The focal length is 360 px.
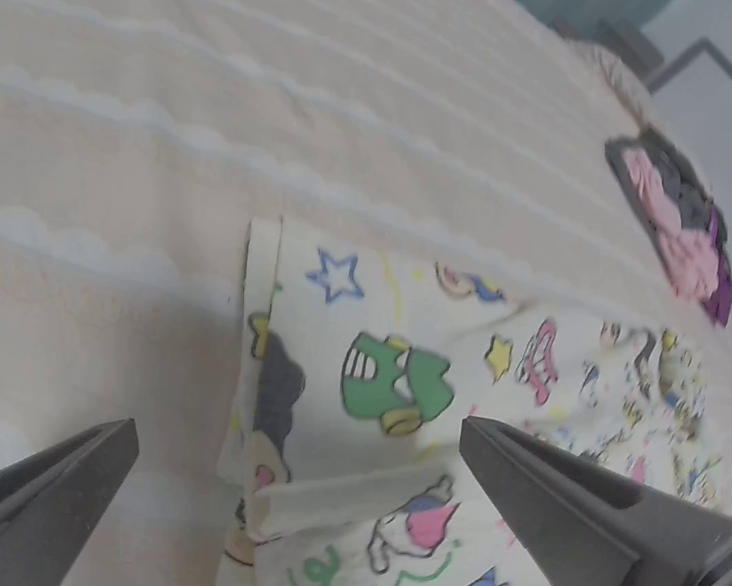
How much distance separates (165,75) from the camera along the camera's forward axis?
6.02 inches

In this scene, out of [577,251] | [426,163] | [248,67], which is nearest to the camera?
[248,67]

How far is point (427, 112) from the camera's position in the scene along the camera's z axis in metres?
0.27

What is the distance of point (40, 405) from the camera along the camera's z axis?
0.08 m

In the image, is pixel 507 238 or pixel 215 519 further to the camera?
pixel 507 238

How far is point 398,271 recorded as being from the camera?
6.36 inches

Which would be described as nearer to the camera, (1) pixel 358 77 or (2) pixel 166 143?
(2) pixel 166 143

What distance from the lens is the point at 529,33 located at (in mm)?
716

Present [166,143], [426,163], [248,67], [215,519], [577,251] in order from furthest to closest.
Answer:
[577,251], [426,163], [248,67], [166,143], [215,519]

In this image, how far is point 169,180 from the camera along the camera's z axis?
0.14m

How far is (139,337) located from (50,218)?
0.06 metres

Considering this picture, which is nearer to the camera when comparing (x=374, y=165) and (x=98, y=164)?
(x=98, y=164)

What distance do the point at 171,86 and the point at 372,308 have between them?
157 mm

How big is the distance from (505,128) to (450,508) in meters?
0.34

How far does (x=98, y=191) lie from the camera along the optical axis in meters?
0.12

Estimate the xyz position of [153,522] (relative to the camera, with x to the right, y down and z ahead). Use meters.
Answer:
(-0.065, 0.077, 0.092)

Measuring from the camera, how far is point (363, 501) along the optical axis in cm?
10.7

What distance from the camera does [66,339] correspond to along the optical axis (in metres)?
0.10

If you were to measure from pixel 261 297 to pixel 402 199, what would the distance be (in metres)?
0.12

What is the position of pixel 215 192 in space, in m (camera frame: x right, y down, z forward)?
(-0.067, -0.045, 0.147)

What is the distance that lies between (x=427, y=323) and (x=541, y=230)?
0.608 feet

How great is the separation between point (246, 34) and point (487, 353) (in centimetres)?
25.1

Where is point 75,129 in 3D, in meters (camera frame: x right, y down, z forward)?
(-0.131, -0.074, 0.117)
